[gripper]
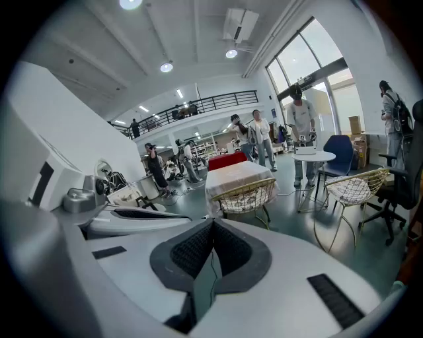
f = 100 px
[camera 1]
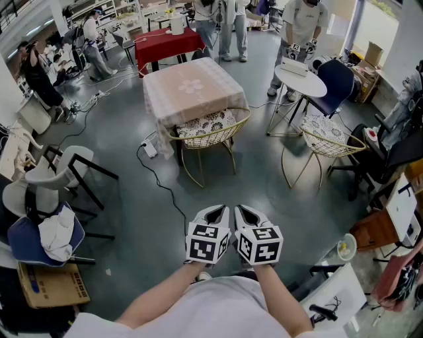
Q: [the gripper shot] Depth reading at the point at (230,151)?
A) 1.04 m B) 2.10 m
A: B
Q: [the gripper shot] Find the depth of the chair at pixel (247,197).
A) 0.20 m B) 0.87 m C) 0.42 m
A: B
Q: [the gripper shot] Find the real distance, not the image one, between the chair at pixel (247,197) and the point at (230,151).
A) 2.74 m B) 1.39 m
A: B
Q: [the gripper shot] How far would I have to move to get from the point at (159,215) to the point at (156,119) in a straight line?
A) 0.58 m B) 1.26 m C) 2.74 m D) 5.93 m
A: D
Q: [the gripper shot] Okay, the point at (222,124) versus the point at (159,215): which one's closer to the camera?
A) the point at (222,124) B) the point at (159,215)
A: B
